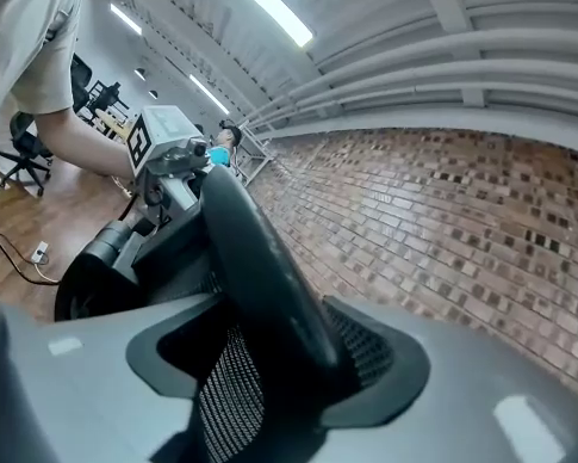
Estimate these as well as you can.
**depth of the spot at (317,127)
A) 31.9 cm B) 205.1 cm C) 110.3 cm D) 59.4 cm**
B

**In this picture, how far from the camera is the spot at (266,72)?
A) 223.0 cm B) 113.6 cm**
A

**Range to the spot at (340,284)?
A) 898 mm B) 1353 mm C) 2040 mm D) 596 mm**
A

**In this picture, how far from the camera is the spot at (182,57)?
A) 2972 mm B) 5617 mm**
A

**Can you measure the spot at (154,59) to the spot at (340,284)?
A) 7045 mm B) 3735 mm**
A

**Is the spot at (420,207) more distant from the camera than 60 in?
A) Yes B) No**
B

